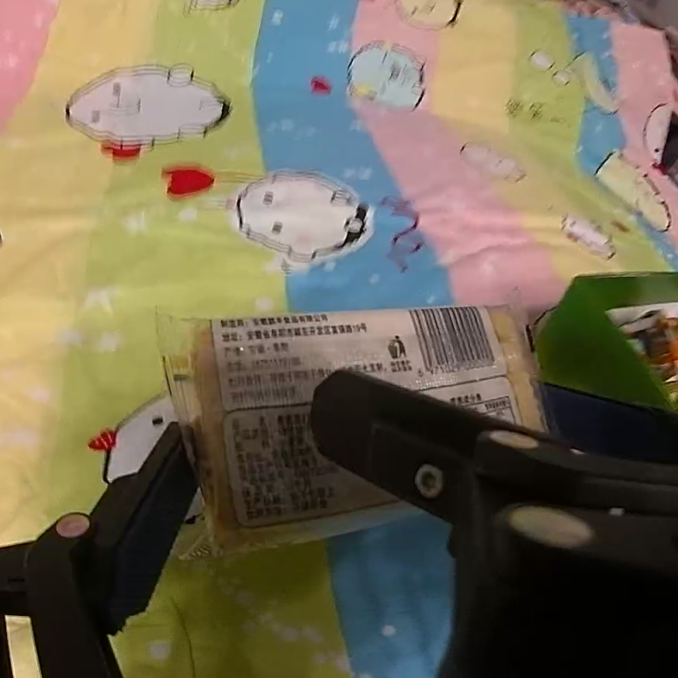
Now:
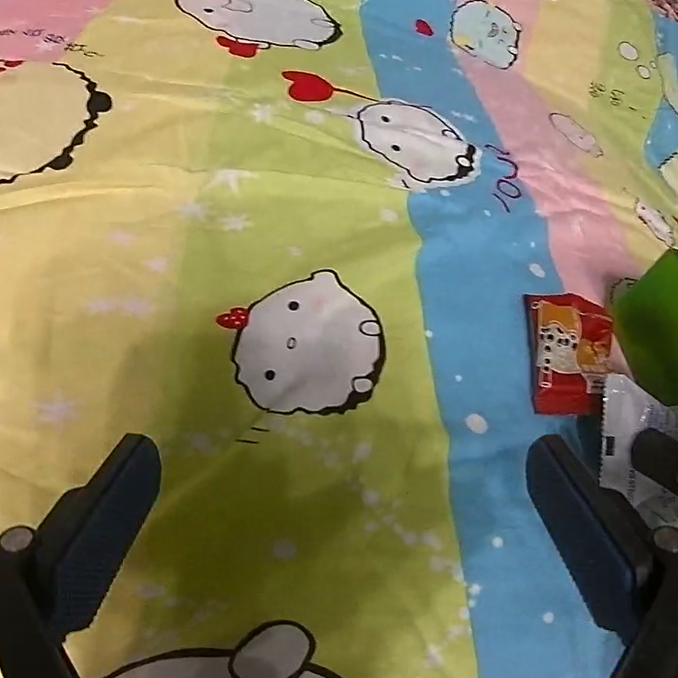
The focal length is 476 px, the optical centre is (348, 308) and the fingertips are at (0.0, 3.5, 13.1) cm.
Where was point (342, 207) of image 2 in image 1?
[214, 307]
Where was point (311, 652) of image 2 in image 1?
out of view
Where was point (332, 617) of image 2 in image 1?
out of view
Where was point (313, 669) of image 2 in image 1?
out of view
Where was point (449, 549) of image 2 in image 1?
[333, 642]
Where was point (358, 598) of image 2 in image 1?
out of view
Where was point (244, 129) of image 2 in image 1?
[119, 243]
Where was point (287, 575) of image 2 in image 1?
[164, 674]
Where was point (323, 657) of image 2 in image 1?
out of view
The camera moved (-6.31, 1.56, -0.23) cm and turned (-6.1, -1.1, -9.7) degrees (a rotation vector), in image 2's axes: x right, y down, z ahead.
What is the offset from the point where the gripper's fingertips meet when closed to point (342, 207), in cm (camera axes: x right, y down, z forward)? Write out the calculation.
Match in image 1: (214, 307)
Lens distortion: small
With the camera's turn undone = (214, 307) rotated by (6.1, 1.1, 9.7) degrees = (229, 235)
Disparity in x = 229 - 342 = -113 px
Pixels from centre = 229 - 348 = -119 px
Depth = (focal length * move right - pixels from centre * move ahead) / disparity = (476 * (-6.31) - (-119) * (-0.23)) / (-113) = (-3003.56 - 27.37) / (-113) = -3030.93 / (-113) = 26.8 cm
Right of the camera = (x - centre x) * depth / focal length = (342 - 348) * 26.8 / 476 = -0.3 cm
Down from the camera = (y - centre y) * depth / focal length = (207 - 308) * 26.8 / 476 = -5.7 cm
From the fingertips = (right, down, depth) - fingertips = (-0.3, -5.7, 26.8) - (0.0, 3.5, 13.1) = (-0.3, -9.2, 13.7) cm
Between the fingers? no
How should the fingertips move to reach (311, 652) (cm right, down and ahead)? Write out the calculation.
Match in image 1: out of view, so can't triangulate
Depth ~ 12.4 cm
Right of the camera ~ -1.2 cm
Down from the camera ~ 11.1 cm
From the fingertips = (right, down, depth) - fingertips = (-1.2, 11.1, 12.4) - (0.0, 3.5, 13.1) = (-1.2, 7.6, -0.7) cm
Between the fingers? no
